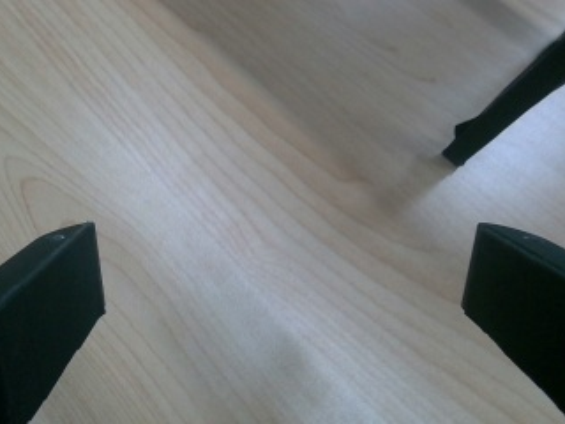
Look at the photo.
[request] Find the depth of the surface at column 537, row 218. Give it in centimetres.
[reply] 23.4 centimetres.
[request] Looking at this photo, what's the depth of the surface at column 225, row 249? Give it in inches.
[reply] 7.1 inches.
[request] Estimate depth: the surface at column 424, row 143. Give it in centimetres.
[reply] 23.6 centimetres.
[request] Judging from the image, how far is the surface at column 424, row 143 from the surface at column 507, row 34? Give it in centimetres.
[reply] 14.0 centimetres.
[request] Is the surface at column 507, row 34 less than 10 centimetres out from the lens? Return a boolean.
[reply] False
